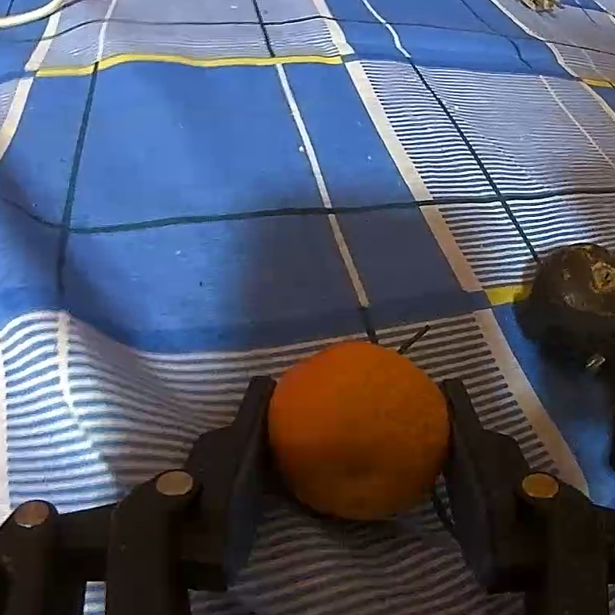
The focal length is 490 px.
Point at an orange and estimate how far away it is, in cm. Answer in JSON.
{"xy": [359, 432], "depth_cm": 9.2}
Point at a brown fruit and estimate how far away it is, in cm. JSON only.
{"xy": [582, 297], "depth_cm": 14.8}
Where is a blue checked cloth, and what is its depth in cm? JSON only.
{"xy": [216, 154], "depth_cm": 18.5}
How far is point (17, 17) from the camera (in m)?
0.220
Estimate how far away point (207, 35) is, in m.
0.241
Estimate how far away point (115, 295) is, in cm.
13.5
